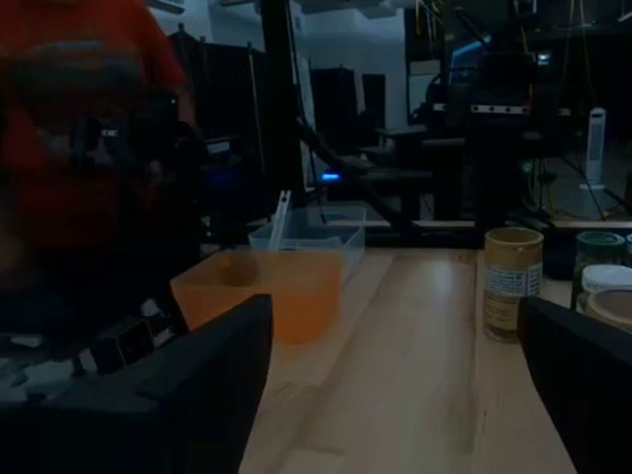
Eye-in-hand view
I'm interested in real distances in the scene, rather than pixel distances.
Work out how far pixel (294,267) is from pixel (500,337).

About 276 mm apart.

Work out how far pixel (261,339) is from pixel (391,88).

About 4374 mm apart.

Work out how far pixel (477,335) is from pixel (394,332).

About 92 mm apart.

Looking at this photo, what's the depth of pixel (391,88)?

Its depth is about 4145 mm.

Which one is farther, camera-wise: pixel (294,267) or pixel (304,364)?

Pixel (294,267) is the farther one.

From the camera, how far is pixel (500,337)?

Approximately 438 mm.

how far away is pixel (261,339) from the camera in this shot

Its depth is about 98 mm.

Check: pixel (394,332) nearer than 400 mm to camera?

No

